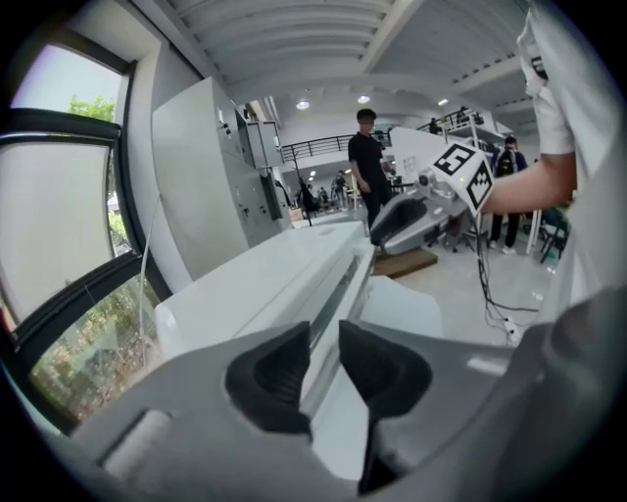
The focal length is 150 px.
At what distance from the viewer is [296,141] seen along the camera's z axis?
213.82 inches

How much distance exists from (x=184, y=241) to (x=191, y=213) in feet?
0.518

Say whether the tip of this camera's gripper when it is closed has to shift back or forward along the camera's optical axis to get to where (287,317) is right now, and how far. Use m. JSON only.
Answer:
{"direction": "forward", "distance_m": 0.023}

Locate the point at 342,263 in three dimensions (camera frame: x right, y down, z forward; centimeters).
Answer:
(3.5, 2.3, 24.0)

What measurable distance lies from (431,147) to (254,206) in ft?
20.465

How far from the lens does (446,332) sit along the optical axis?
31.70 inches

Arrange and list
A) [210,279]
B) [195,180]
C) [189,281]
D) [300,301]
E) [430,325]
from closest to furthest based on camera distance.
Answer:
1. [300,301]
2. [210,279]
3. [430,325]
4. [195,180]
5. [189,281]

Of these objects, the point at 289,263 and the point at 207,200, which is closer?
the point at 289,263

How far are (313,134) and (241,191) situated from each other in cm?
656.5

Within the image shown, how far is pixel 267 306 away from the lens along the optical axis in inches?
5.34

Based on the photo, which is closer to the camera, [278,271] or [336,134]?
[278,271]

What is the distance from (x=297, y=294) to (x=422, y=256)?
6.818 ft

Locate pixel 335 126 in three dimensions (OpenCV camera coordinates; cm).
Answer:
(61.3, -526.4, 527.9)

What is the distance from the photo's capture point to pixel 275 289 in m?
0.155

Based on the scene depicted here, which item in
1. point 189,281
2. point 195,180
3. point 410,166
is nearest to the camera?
point 195,180

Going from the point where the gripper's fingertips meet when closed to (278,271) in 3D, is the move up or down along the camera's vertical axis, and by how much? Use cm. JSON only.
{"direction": "up", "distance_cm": 2.3}

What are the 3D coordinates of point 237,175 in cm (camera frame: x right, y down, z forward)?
(-42.3, -37.7, 64.5)

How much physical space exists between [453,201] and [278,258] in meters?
0.274

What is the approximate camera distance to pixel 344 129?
5346 millimetres

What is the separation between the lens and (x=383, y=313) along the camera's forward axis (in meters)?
0.388

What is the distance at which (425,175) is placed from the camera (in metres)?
0.173

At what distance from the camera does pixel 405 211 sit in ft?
0.724

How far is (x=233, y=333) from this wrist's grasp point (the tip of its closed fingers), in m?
0.090

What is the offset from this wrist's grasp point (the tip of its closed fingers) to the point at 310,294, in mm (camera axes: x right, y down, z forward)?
(-20, -3, 51)

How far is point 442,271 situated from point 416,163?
5.515 meters

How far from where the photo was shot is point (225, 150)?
539 mm

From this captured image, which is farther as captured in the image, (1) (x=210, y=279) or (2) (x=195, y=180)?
(2) (x=195, y=180)
